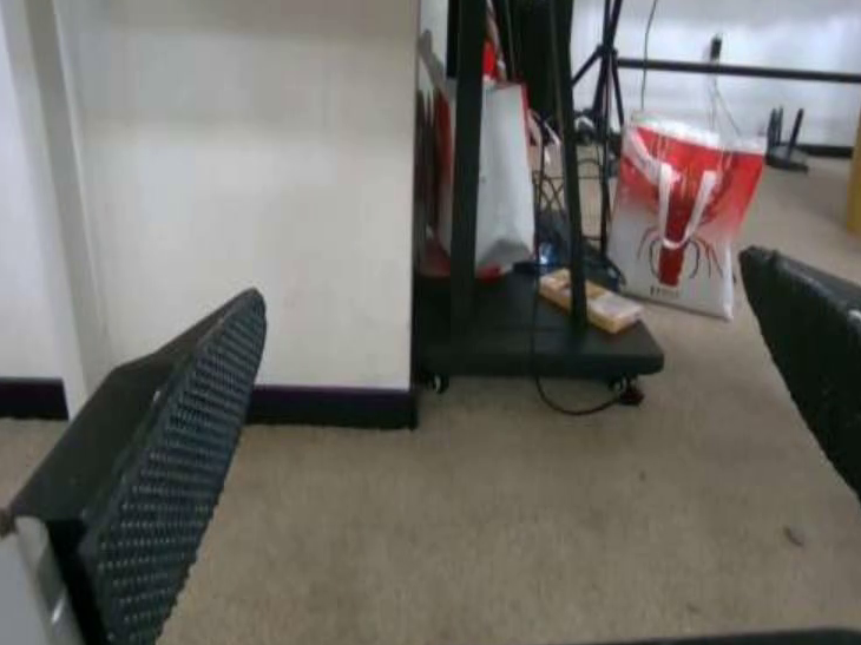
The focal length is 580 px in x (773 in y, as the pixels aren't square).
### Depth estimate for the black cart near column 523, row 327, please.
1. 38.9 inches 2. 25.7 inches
1. 38.9 inches

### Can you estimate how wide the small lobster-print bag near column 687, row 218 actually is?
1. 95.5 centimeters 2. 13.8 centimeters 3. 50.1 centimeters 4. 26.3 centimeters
4. 26.3 centimeters

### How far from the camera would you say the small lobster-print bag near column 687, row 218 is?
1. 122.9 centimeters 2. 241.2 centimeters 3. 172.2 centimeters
1. 122.9 centimeters

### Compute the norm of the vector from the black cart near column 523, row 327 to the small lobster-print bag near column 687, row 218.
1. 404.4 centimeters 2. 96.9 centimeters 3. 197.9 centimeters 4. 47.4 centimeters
4. 47.4 centimeters

